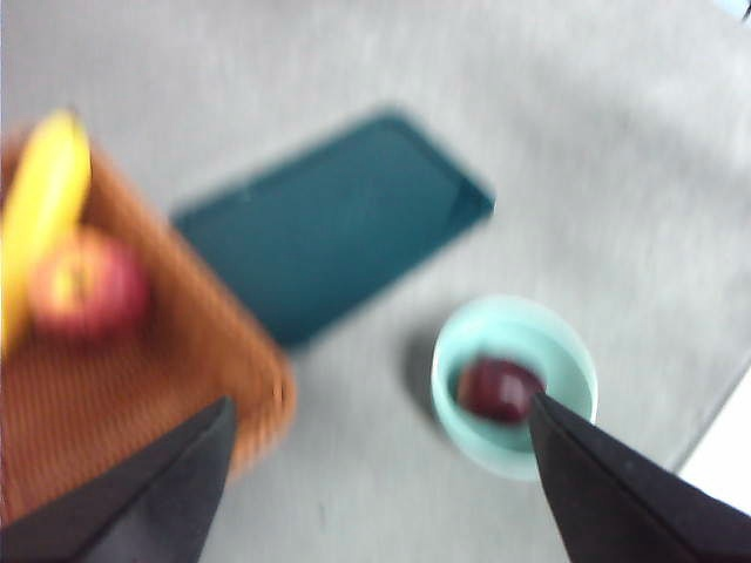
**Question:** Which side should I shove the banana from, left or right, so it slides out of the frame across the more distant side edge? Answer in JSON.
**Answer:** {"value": "left"}

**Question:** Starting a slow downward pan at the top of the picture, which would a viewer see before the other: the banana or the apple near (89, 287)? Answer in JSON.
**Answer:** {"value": "the banana"}

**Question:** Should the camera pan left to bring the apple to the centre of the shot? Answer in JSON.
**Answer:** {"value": "yes"}

